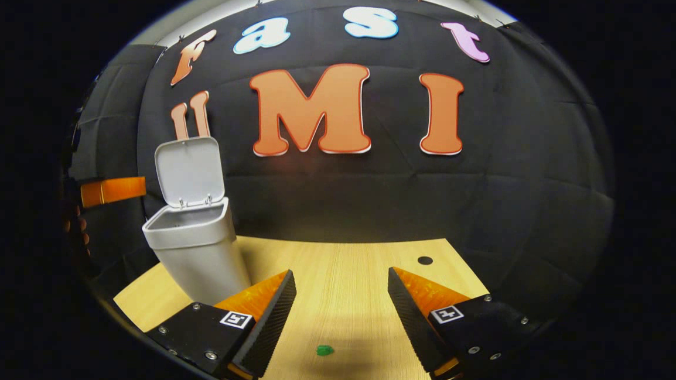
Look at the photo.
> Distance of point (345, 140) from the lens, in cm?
57 centimeters, roughly.
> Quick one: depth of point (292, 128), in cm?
I'd estimate 56 centimeters.
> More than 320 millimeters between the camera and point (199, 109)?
Yes.
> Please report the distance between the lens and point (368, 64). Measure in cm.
Roughly 47 centimeters.
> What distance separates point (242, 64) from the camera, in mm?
Roughly 455 millimeters from the viewpoint.
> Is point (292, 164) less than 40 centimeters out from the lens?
No.
